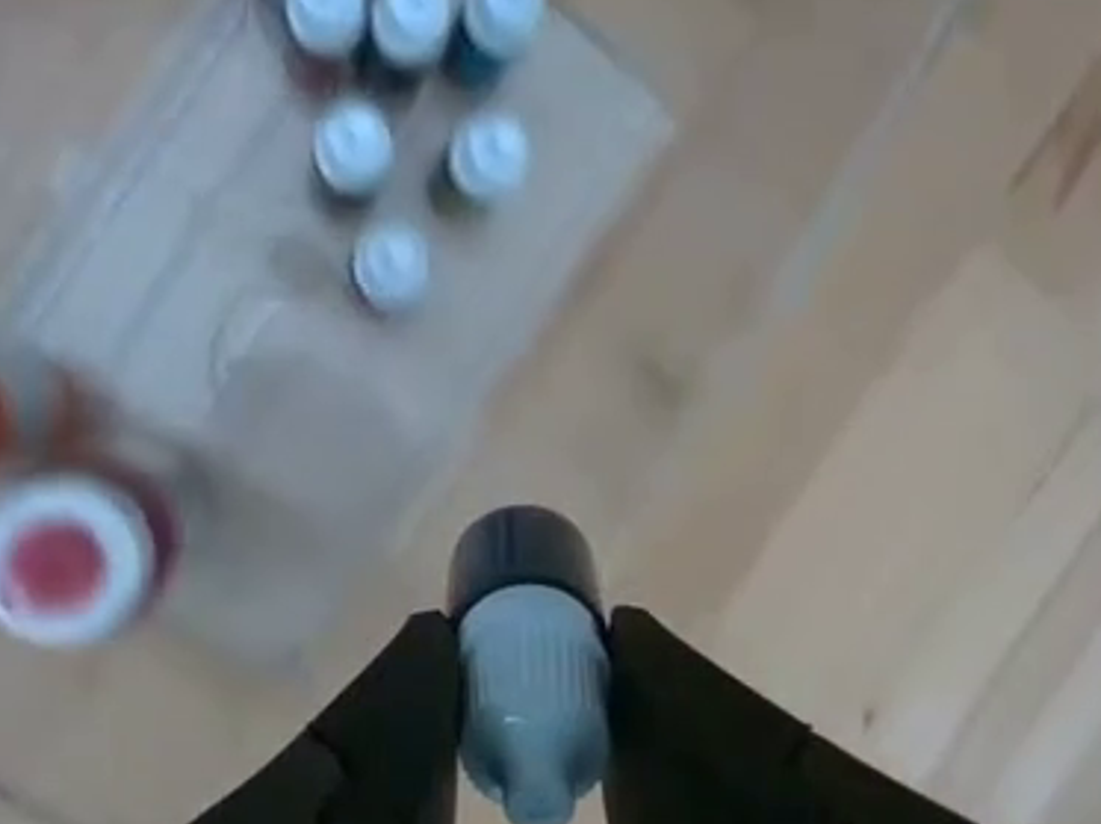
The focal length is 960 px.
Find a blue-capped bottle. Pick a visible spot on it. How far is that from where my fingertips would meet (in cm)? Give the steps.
Where the fingertips would meet: pixel (534, 661), depth ≈ 11.0 cm
Blue-capped bottle: pixel (500, 22), depth ≈ 22.1 cm
Forward = object depth - fingertip depth = 22.1 - 11.0 = 11.1 cm
Right of the fingertips ≈ 0.3 cm
Down from the fingertips ≈ -12.9 cm
Total distance = √(forward² + right² + down²) = √(11.1² + 0.3² + (-12.9)²) = 17.0 cm
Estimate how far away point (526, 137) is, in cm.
26.0
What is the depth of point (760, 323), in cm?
27.5
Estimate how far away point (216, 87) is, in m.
0.246
